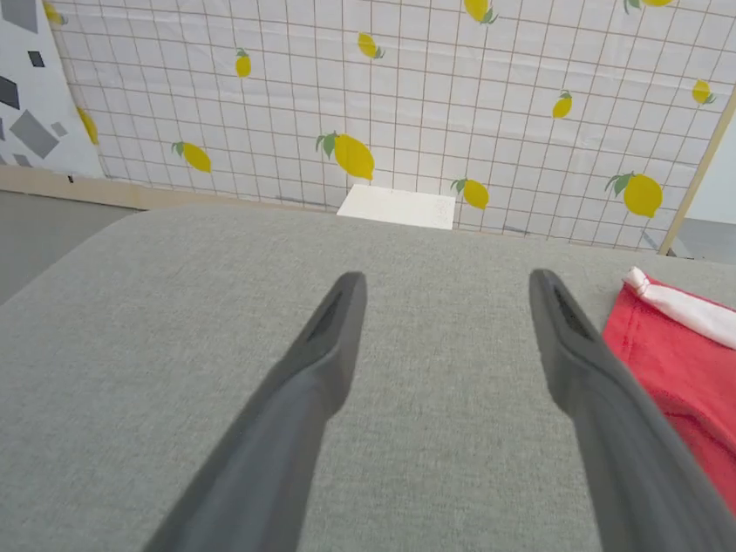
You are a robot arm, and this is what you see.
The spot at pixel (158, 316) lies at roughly 301 mm from the camera.
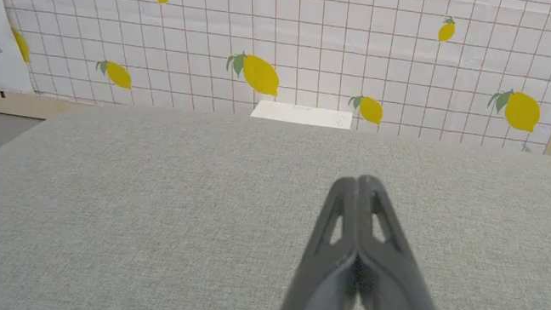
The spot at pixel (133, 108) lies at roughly 483 mm from the camera.
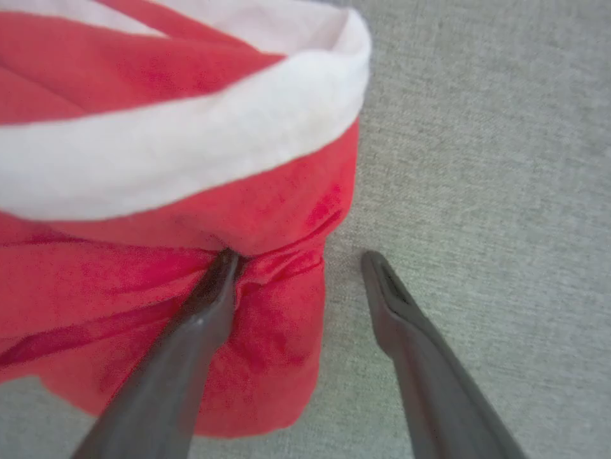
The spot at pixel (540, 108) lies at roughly 99 mm from the camera.
